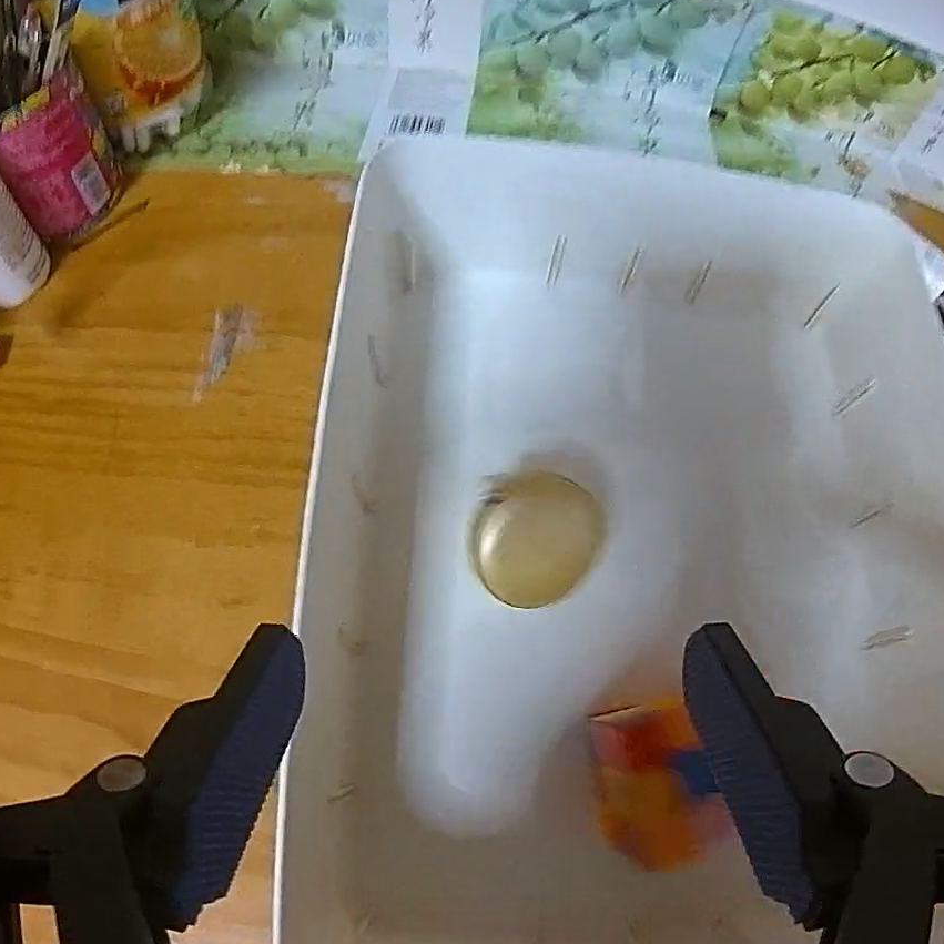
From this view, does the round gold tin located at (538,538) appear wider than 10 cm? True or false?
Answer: false
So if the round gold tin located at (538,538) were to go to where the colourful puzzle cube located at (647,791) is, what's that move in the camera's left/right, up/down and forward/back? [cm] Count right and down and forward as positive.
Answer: 3.0, 7.3, -7.1
